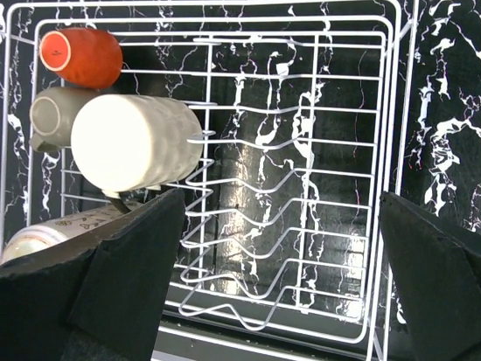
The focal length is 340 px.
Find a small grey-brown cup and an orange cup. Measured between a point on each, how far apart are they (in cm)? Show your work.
Small grey-brown cup: at (54, 112), depth: about 33.7 cm
Orange cup: at (83, 57), depth: about 33.4 cm
Gap across the image: about 6.2 cm
Depth gap = 33.7 - 33.4 = 0.3 cm
Distance = sqrt(gap across the image^2 + depth gap^2) = sqrt(6.2^2 + 0.3^2) = 6.2 cm
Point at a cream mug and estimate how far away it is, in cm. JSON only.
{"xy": [135, 143], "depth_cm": 27.7}
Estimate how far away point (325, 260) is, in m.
0.354
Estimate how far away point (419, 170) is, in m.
0.331
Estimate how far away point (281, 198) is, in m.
0.364
